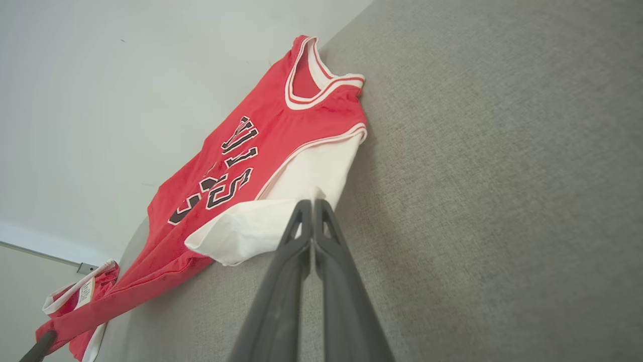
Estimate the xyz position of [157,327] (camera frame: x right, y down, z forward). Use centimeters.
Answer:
(-17.8, 16.2, 26.5)

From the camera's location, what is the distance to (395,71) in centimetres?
17.0

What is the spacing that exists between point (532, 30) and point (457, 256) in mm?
119

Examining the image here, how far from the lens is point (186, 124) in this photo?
631 millimetres

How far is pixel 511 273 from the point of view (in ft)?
0.298

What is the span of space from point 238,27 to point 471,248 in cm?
54.8

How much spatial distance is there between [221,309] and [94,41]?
0.587 metres

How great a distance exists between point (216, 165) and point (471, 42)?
260 mm

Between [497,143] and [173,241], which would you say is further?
[173,241]

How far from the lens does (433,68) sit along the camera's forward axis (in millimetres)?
149

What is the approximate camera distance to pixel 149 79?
534 mm

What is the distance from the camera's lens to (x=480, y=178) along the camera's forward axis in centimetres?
11.0

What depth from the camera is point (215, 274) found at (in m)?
0.227

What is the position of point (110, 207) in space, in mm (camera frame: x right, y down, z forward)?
(-733, 96, 844)

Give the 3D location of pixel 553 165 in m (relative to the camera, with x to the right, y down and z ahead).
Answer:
(0.092, -0.006, 0.094)

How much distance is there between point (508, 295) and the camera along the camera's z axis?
0.089 m

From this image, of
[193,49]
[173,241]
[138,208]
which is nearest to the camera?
[173,241]

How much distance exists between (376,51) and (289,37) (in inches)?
14.99

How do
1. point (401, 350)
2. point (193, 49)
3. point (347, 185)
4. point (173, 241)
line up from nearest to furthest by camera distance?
1. point (401, 350)
2. point (347, 185)
3. point (173, 241)
4. point (193, 49)

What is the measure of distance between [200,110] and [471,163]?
63.5 cm

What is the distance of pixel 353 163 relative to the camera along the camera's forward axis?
6.35 inches

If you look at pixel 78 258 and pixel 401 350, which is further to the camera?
pixel 78 258

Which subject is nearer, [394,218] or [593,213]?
[593,213]
